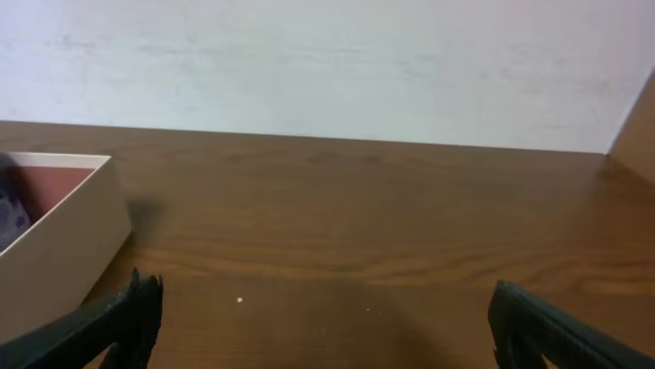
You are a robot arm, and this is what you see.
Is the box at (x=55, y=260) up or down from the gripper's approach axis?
Down
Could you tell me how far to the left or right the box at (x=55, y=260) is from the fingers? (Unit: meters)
Left: 0.203 m
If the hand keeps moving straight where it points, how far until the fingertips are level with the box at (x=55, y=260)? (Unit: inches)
5.0 in
